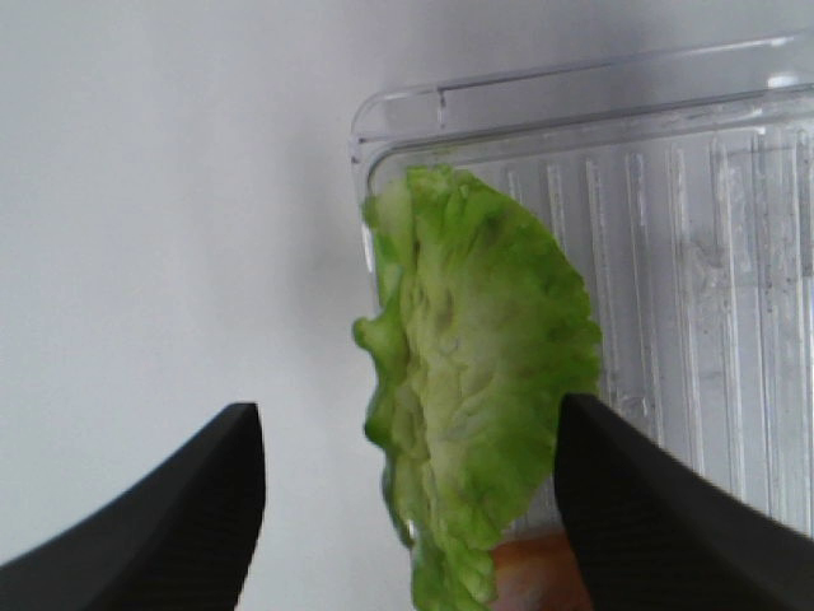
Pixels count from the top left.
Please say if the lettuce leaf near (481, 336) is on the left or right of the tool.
Right
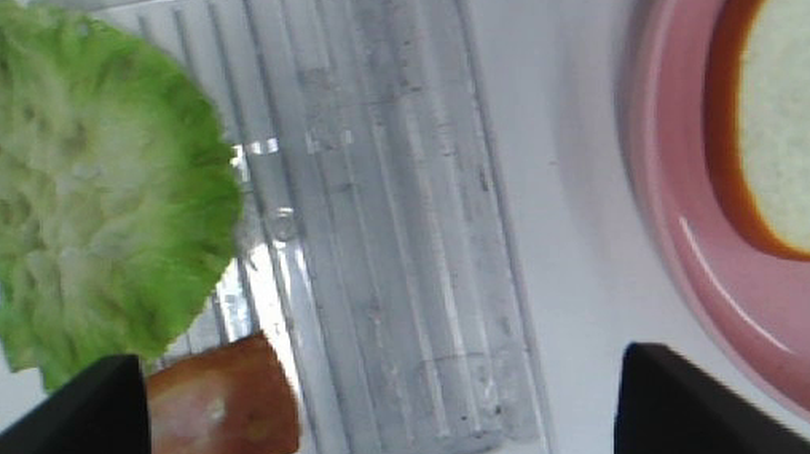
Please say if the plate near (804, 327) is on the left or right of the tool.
Right
